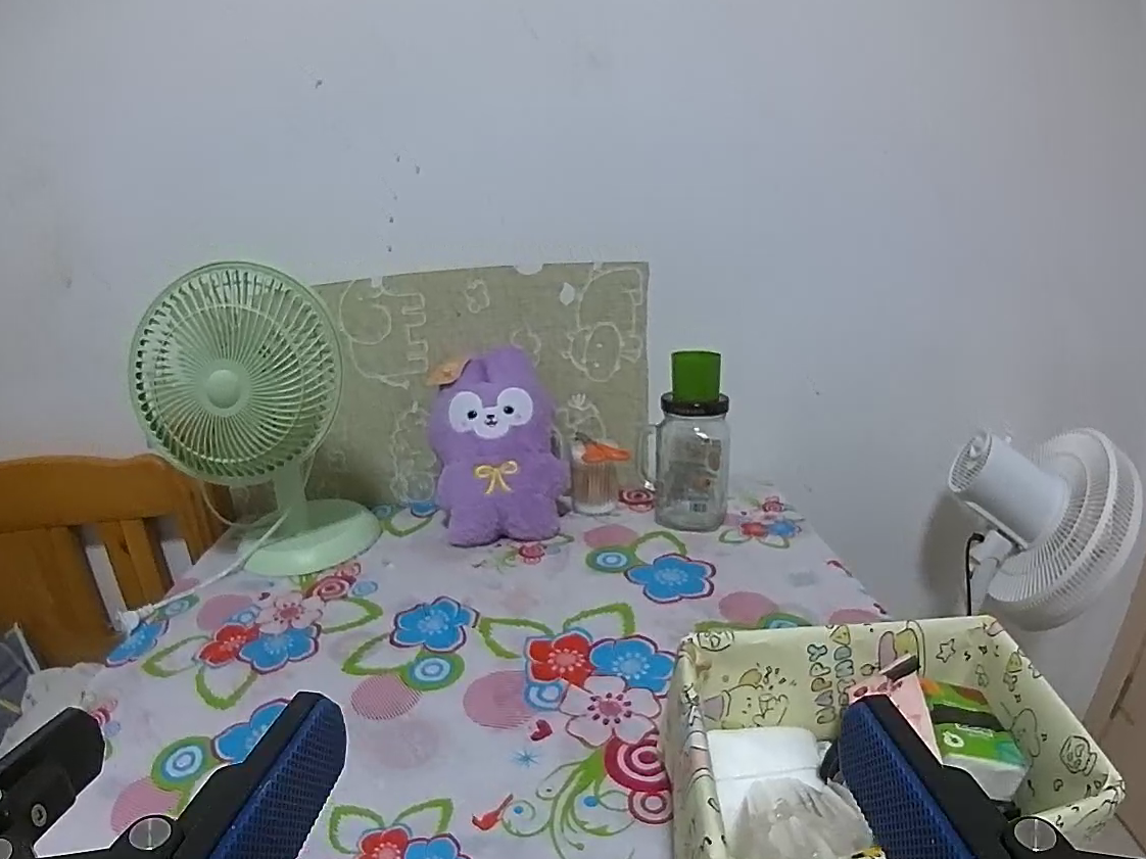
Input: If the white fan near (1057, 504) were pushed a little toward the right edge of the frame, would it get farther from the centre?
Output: yes
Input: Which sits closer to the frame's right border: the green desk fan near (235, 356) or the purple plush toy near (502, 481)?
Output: the purple plush toy
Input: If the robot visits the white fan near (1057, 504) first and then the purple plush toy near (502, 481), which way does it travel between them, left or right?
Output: left
